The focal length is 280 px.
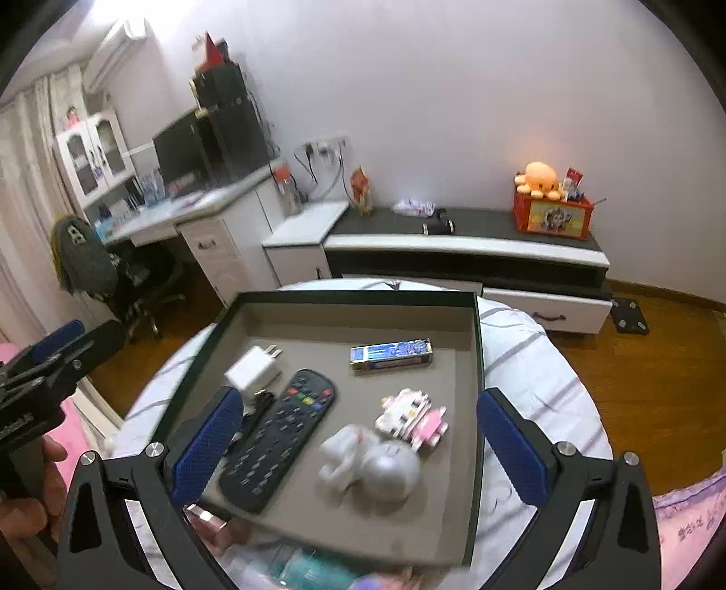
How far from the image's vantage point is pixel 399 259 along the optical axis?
1068 millimetres

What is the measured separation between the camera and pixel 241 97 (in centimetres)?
92.7

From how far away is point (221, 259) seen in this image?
3.673 ft

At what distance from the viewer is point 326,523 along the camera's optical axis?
0.17 m

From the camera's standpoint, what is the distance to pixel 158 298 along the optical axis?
1.65m

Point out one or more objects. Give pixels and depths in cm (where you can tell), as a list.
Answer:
- white charger (252, 372): 27.3 cm
- white-and-silver figurine (372, 463): 17.1 cm
- blue-and-gold flat box (390, 353): 26.9 cm
- rose-gold cylinder (207, 518)
- black remote (279, 438): 22.3 cm

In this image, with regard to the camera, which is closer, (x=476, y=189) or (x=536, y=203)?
(x=536, y=203)

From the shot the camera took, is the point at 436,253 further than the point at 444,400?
Yes

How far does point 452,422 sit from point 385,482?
0.284 ft

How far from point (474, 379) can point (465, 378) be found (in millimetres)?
25

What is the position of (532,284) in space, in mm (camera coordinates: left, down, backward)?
(-655, -101, -901)

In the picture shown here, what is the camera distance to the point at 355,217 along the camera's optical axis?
1.26 metres

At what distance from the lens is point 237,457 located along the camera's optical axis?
20.4 cm

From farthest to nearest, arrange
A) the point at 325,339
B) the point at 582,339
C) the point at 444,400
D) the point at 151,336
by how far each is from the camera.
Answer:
the point at 151,336
the point at 582,339
the point at 325,339
the point at 444,400

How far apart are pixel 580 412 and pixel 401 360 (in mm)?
189

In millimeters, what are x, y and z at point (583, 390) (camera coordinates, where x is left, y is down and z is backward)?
(-221, 78, -201)

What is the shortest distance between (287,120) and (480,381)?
1.41m

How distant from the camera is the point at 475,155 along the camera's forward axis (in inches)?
39.37
